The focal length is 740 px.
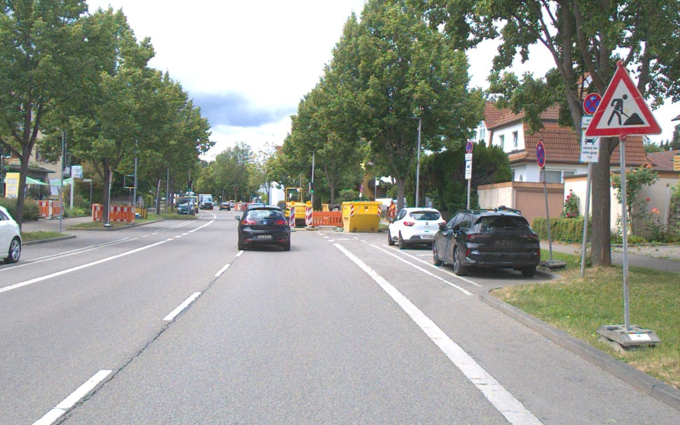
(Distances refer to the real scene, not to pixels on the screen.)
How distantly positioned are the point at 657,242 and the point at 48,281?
62.5ft

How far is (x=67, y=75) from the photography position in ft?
90.2

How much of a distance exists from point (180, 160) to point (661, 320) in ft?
197

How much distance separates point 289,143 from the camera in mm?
73341

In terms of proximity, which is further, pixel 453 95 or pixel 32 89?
pixel 453 95

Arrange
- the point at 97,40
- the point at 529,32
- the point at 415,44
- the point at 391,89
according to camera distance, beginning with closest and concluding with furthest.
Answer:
the point at 529,32 → the point at 97,40 → the point at 415,44 → the point at 391,89

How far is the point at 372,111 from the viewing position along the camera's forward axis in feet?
133

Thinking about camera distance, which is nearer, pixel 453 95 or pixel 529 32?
pixel 529 32

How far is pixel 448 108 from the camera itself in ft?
140

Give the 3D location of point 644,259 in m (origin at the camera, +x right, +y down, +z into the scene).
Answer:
(8.03, 1.18, 19.79)

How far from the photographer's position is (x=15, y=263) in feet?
58.9

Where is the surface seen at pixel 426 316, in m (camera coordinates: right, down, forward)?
(1.21, 1.38, 10.36)

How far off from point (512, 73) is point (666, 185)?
881 cm

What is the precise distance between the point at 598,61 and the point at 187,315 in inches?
429

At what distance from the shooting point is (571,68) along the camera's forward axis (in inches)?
730

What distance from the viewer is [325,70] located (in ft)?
144

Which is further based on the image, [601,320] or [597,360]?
[601,320]

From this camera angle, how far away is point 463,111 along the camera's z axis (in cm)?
4041

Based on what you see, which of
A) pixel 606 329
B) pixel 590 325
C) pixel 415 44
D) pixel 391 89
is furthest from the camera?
pixel 391 89

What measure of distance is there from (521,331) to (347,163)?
63.1 m

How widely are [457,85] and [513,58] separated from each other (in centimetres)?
2245

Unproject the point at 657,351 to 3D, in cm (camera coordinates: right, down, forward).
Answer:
(320, 134, 756)

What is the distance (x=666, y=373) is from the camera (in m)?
6.74
